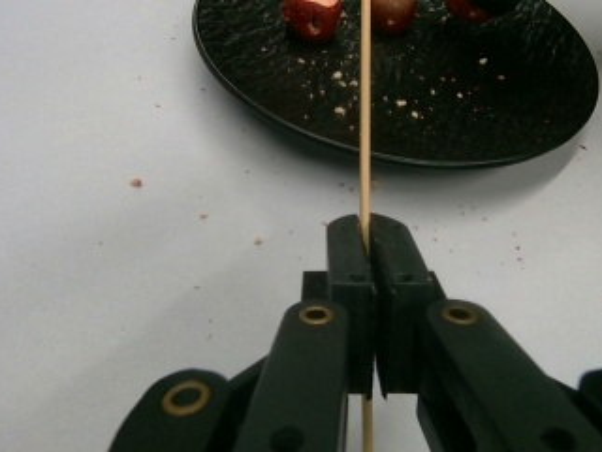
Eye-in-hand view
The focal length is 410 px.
(1) Point to a plate, then give the depth in millimetres. Answer "absent" if you can't see it.
Solution: (488, 104), 195 millimeters
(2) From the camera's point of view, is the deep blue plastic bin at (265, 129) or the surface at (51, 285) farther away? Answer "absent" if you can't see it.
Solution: absent
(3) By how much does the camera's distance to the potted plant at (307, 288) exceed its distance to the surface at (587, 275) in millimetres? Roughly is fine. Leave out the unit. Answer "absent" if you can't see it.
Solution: absent
